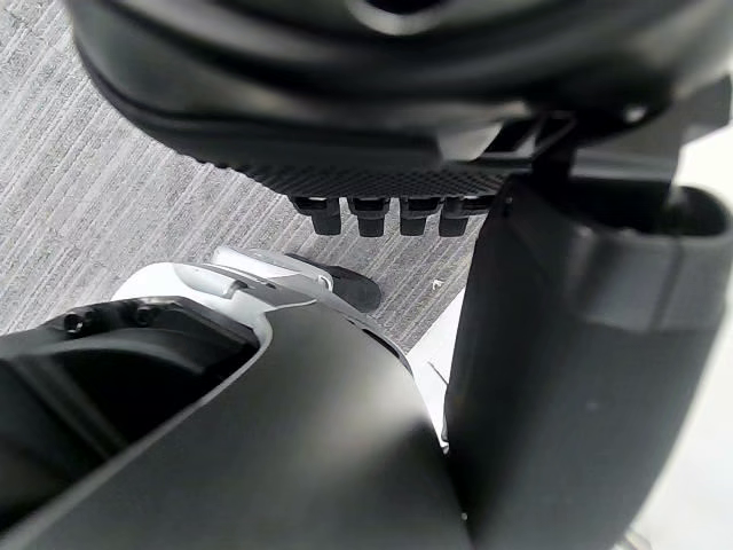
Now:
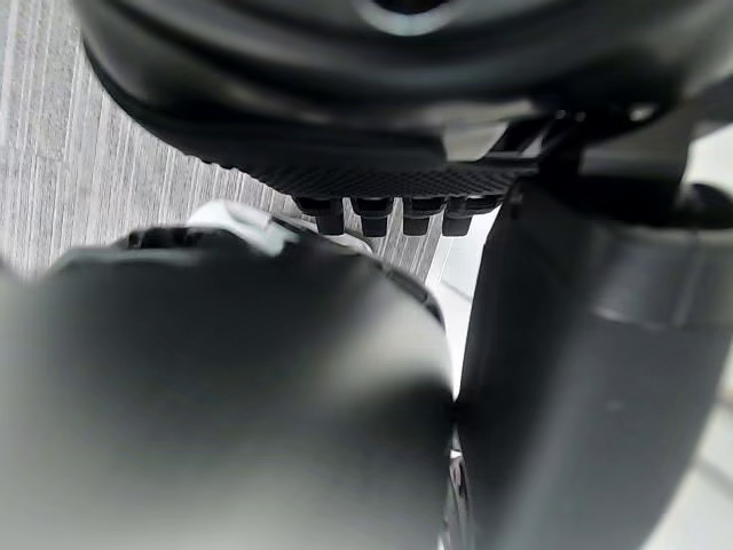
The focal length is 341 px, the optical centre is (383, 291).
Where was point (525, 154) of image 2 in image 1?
on the gripper
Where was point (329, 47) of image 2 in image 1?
on the gripper
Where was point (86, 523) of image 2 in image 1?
out of view
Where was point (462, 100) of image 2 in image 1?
on the gripper
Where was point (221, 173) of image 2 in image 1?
hidden
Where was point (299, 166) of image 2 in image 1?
on the gripper
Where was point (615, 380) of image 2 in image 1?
moved
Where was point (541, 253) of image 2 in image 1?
on the gripper
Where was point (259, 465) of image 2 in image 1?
out of view
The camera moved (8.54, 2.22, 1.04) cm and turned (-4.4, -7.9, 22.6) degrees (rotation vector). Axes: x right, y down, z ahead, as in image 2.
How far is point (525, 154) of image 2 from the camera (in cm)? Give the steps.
Same point in image 1: it moves with the camera, so can't triangulate
Estimated depth ≈ 5.7 cm
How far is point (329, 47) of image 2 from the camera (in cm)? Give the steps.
Same point in image 1: it moves with the camera, so can't triangulate
Estimated depth ≈ 4.2 cm
